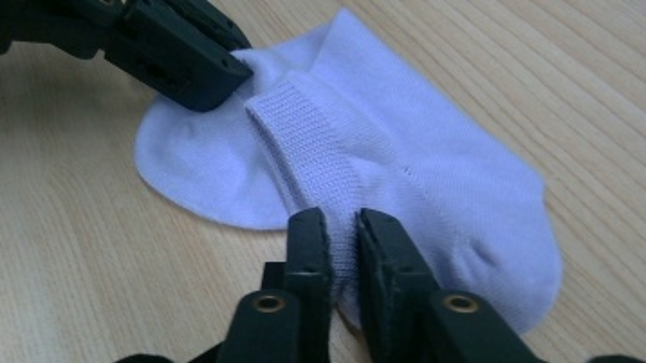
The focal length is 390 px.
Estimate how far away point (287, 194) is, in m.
0.102
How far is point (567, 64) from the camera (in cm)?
14.5
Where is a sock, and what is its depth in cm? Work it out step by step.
Location: (336, 136)
Edge pixels: (238, 90), (551, 303)
Size in the image = sqrt((551 - 238)**2 + (303 - 90)**2) = 379 px
True size ~ 10.1 cm
Distance = focal length * true size / size in the image = 390 * 10.1 / 379 = 10.4 cm
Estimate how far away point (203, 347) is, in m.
0.107
